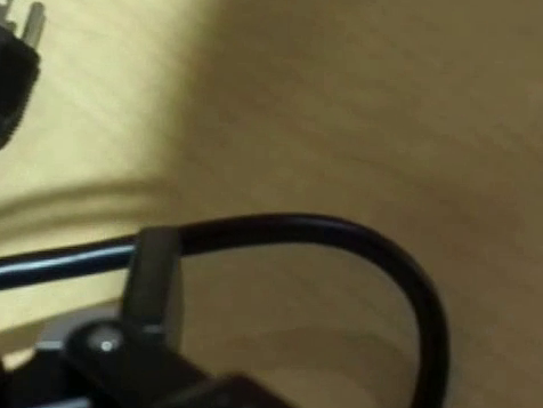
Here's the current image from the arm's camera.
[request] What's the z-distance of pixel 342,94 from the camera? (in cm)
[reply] 26 cm.
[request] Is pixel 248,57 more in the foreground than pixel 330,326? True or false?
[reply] False.
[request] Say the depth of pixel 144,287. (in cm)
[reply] 13 cm.
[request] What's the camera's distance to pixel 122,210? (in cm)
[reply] 25 cm.
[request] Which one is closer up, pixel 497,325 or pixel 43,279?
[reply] Pixel 43,279.
